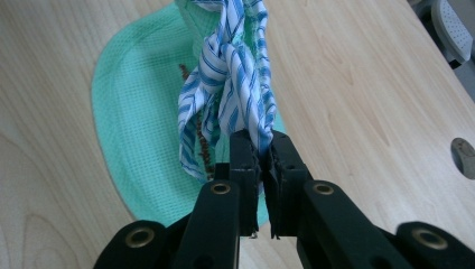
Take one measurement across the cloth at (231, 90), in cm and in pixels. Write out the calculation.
Actual span ≈ 3.8 cm
Edges: (182, 90), (270, 90)
Apparent span = 270 - 182 = 88 px
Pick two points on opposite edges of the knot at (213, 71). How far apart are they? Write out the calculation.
Actual span ≈ 1.9 cm
Edges: (213, 47), (213, 93)
Apparent span = 93 - 47 = 46 px
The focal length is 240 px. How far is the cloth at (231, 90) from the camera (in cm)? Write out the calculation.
Distance from the camera = focal length * actual span / apparent span = 240 * 3.8 / 88 = 10.4 cm
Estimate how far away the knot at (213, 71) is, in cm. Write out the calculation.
Distance from the camera = focal length * actual span / apparent span = 240 * 1.9 / 46 = 9.9 cm
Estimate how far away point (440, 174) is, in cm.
25.5
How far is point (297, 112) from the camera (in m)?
0.215
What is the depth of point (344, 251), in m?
0.048
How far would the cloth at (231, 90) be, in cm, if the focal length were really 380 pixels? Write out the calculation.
Distance from the camera = focal length * actual span / apparent span = 380 * 3.8 / 88 = 16.4 cm
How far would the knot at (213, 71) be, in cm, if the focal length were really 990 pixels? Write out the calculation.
Distance from the camera = focal length * actual span / apparent span = 990 * 1.9 / 46 = 40.9 cm
